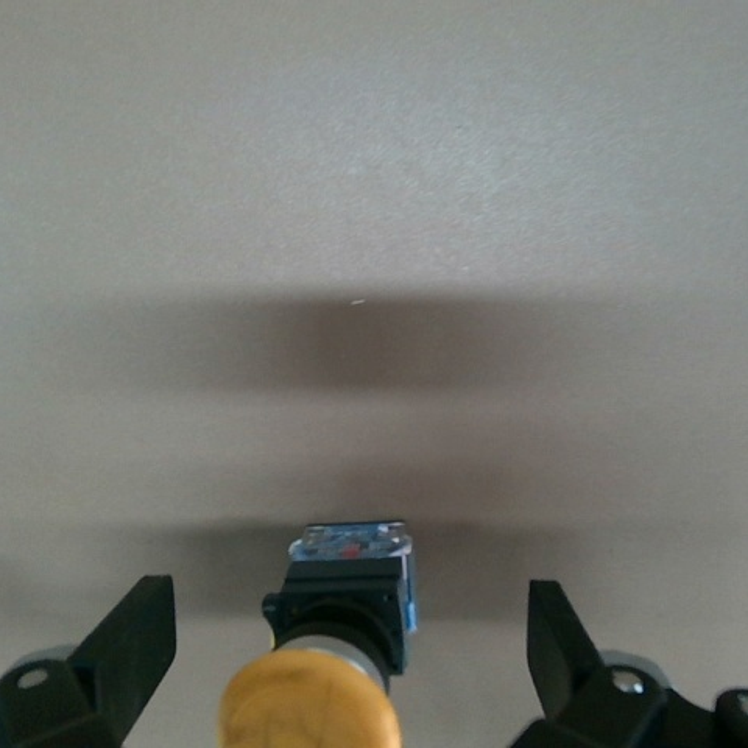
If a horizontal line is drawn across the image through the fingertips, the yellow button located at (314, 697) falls below it.
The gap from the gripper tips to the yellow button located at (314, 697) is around 47 mm.
